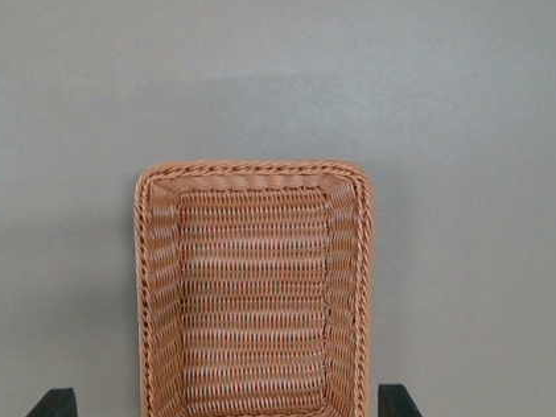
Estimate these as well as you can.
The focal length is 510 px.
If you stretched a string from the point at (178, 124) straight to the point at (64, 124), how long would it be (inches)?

5 in

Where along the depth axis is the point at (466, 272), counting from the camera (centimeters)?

60 cm

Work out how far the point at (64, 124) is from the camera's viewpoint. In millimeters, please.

568 mm

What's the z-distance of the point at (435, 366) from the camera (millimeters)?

615 mm

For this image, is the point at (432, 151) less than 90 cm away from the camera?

Yes

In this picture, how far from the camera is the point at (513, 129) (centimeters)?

58 cm

